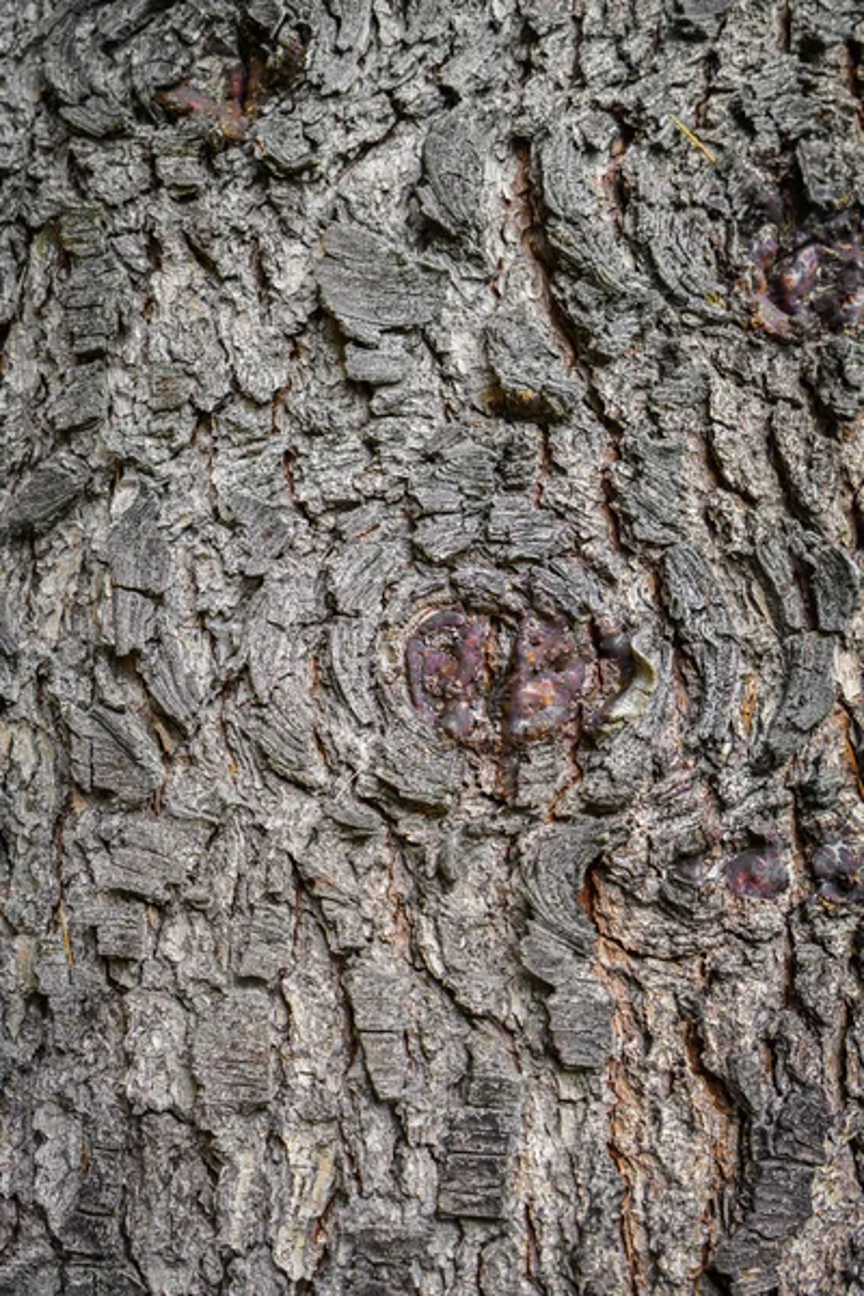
Q1. Teleop here, how wide is the flaking bark piece at 374,284 so I can set the jaws (cm)? A rough figure will do. Format: JSON
A1. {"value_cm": 5}

Q2. Using depth, how far is the reddish brown bark spot at 450,670 from the flaking bark piece at 374,284 (cm)? A rough figure will do. Format: JSON
A2. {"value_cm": 15}

Q3. How far is the reddish brown bark spot at 450,670 from me, looking through this camera (cm)? A rough figure will do. Format: JSON
A3. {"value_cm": 68}

Q4. At what distance from the camera does the flaking bark piece at 374,284 appear (cm)? A rough figure will do. Format: JSON
A4. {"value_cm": 69}

